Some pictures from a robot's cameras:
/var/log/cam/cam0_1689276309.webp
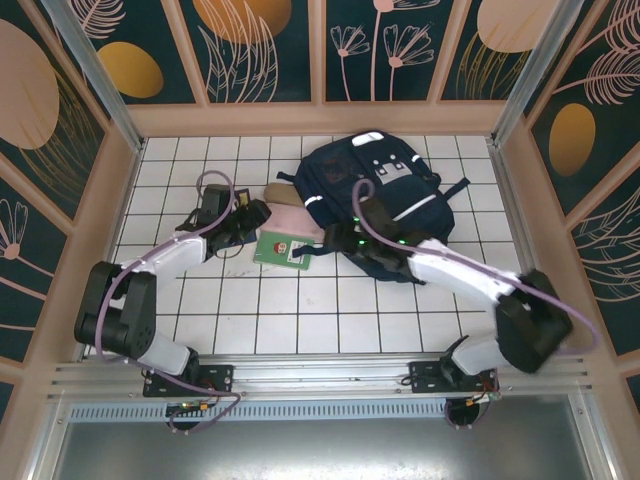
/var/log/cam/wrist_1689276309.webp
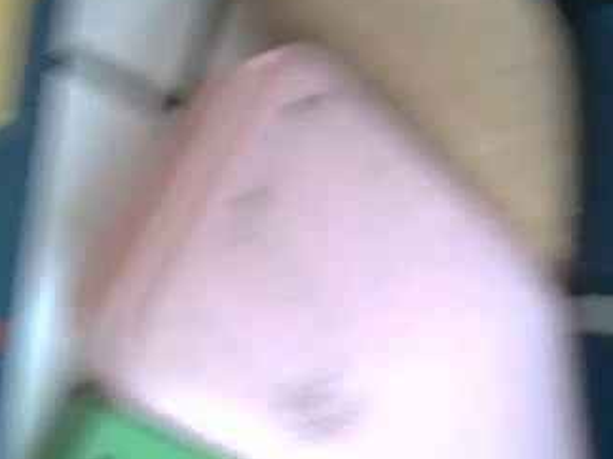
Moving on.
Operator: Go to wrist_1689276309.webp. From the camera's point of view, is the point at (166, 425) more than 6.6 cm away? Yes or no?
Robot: Yes
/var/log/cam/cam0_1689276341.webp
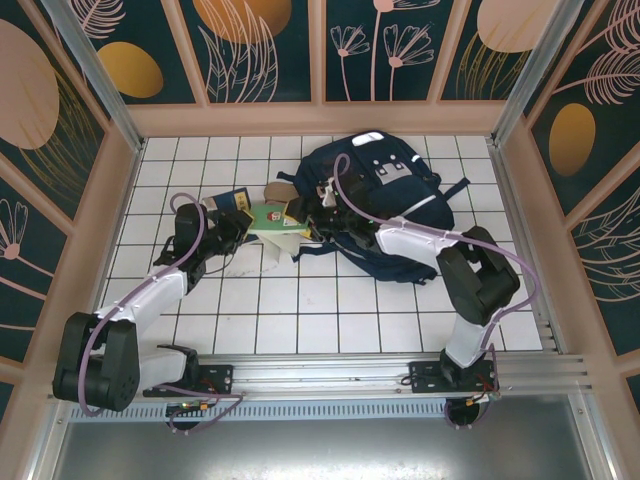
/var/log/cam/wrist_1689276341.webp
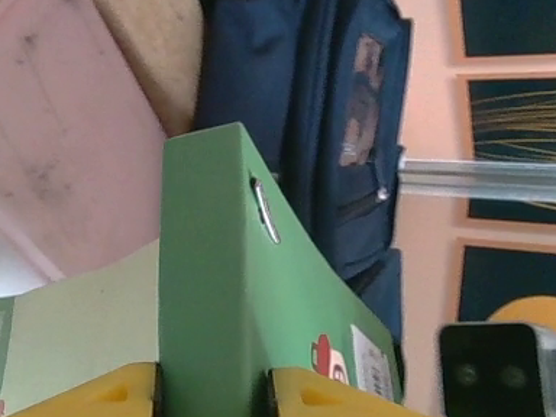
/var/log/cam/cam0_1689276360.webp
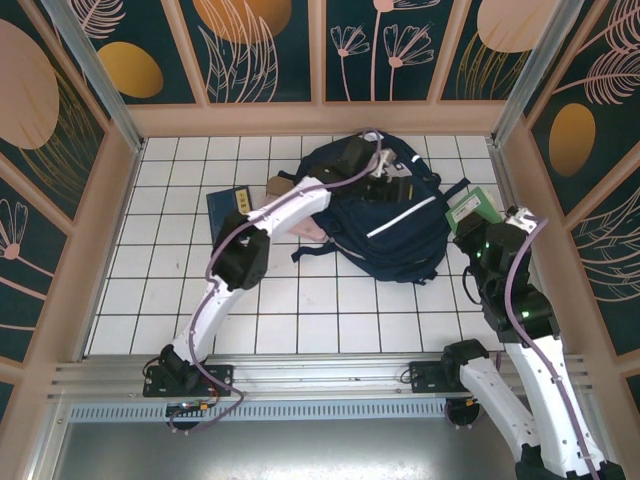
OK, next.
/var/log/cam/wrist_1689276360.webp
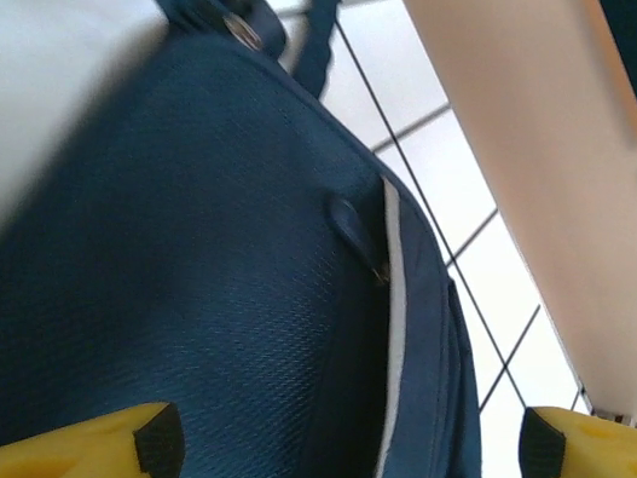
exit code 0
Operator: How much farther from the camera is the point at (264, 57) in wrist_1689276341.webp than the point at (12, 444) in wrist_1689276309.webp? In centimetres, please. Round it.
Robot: 13 cm
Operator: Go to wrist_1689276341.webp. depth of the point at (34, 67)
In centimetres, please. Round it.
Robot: 19 cm
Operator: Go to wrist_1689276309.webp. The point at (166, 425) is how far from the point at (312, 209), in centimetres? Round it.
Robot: 6 cm
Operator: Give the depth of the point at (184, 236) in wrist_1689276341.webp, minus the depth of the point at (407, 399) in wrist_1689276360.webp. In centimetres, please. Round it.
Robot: -7 cm
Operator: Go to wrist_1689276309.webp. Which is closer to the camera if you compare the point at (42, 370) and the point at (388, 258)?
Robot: The point at (42, 370)
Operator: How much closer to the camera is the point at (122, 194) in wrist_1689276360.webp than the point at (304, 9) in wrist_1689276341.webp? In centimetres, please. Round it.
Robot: 17 cm
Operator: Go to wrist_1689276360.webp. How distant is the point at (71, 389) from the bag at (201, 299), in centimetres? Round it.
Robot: 4 cm
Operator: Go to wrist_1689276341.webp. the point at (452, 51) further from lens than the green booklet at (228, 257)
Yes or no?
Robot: Yes
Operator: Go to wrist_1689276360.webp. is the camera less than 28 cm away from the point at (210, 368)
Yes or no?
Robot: Yes
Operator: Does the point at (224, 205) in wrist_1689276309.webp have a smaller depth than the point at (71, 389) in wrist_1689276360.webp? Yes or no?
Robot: No
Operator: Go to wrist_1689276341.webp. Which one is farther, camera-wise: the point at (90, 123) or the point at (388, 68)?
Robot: The point at (388, 68)
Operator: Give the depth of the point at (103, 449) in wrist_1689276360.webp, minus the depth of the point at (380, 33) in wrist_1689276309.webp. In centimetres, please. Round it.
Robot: -11 cm
